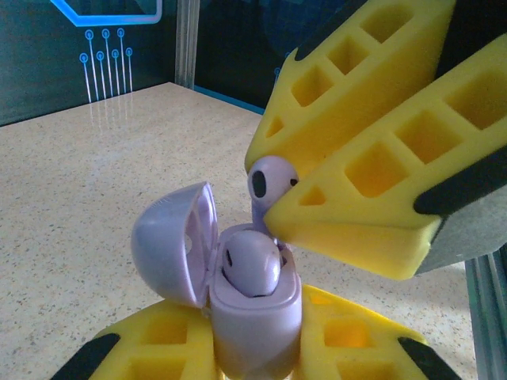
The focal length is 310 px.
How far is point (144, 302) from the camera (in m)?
0.29
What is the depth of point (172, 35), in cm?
75.1
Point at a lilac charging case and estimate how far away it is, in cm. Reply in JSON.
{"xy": [255, 325], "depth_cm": 5.8}
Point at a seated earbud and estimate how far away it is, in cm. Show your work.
Location: (253, 264)
Edges: (244, 294), (258, 231)
Apparent size = √((258 - 244)² + (294 - 231)²) = 65 px
Actual size ≈ 1.4 cm
Depth = focal length × actual size / apparent size = 310 × 1.4 / 65 = 6.7 cm
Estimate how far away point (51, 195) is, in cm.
38.0
